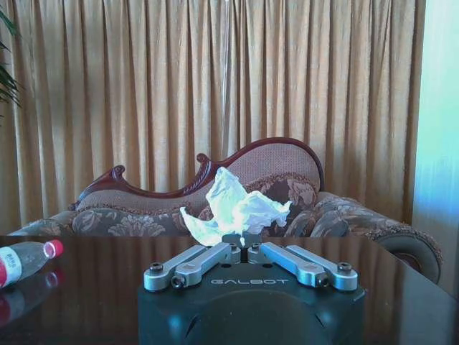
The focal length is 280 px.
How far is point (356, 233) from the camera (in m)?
1.075
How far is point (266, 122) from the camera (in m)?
2.433
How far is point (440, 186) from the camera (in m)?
1.777
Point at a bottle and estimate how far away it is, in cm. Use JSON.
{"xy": [21, 259], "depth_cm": 46.7}
